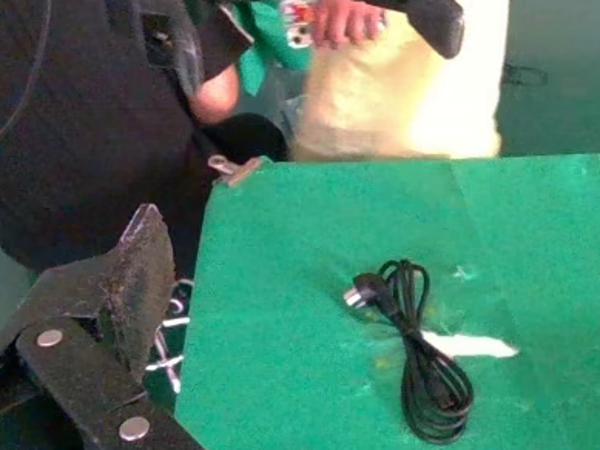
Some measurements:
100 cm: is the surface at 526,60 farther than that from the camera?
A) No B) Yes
B) Yes
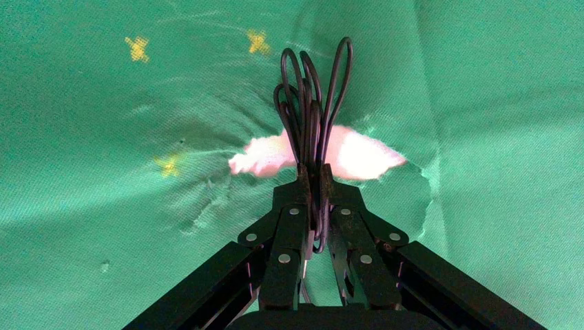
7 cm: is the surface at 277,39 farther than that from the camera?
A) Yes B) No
A) Yes
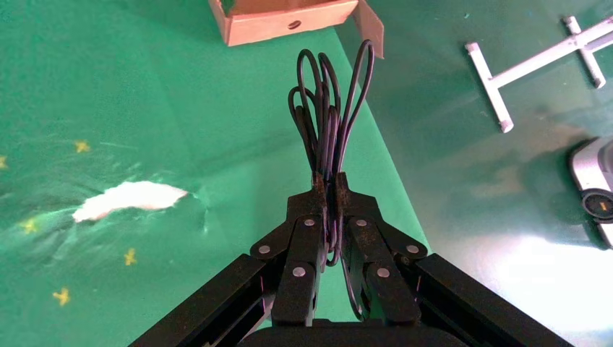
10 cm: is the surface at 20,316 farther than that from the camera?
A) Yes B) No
A) Yes
